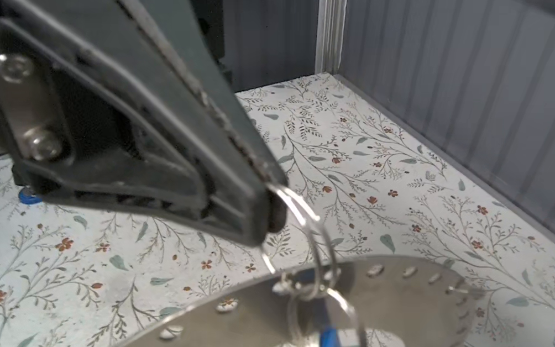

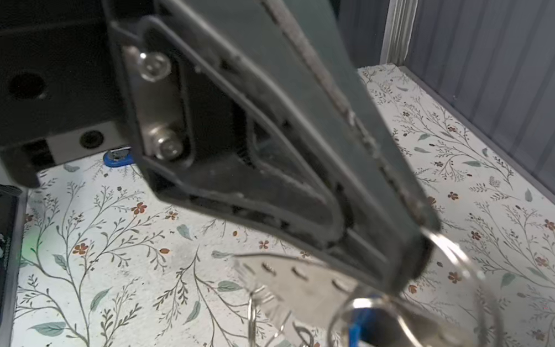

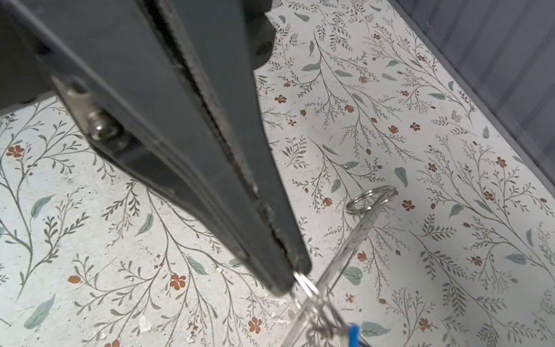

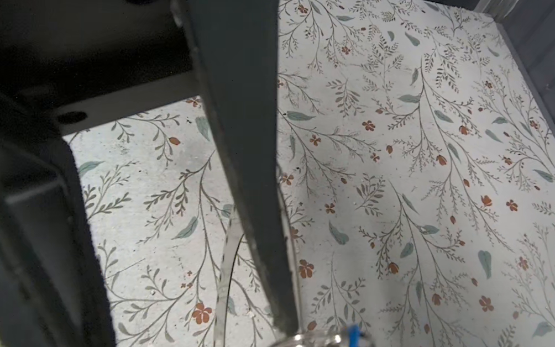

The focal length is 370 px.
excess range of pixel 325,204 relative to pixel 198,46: 0.32 m
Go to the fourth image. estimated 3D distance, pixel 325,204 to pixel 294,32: 0.25 m
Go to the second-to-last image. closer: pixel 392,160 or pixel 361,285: Pixel 361,285
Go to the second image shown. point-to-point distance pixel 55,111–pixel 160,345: 0.37 m
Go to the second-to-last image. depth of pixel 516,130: 0.58 m
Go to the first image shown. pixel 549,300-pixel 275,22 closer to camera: Pixel 549,300
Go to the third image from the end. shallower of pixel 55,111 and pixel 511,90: Pixel 55,111
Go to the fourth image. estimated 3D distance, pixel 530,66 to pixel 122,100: 0.74 m
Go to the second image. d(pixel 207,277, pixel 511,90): 0.57 m
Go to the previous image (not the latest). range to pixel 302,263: 0.09 m
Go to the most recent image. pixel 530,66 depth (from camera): 0.62 m
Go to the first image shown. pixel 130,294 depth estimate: 0.47 m
